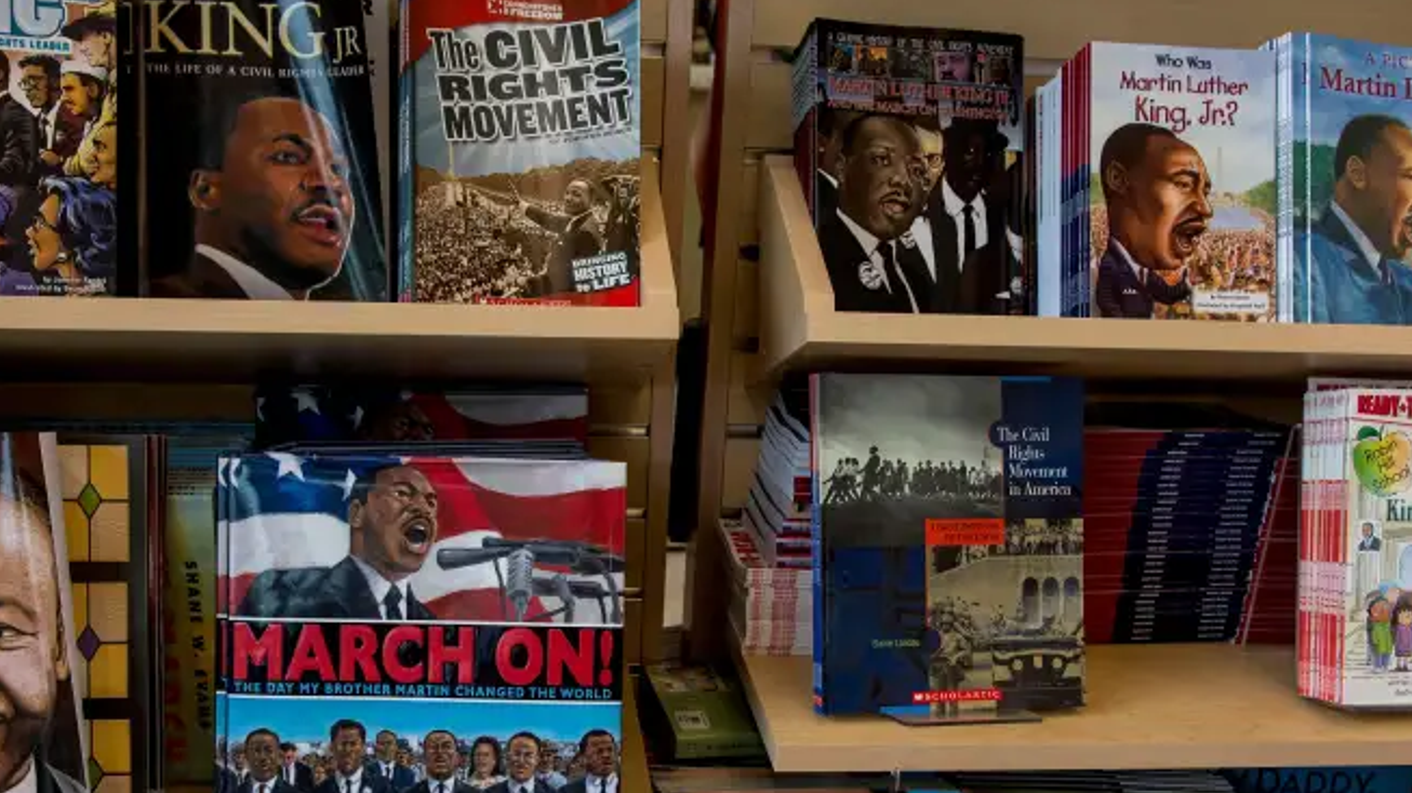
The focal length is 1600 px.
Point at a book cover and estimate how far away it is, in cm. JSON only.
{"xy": [418, 653], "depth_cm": 102.2}
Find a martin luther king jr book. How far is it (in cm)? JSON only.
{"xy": [258, 126], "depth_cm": 103.4}
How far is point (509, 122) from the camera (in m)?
1.035
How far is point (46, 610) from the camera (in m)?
1.011
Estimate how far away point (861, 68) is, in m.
1.152
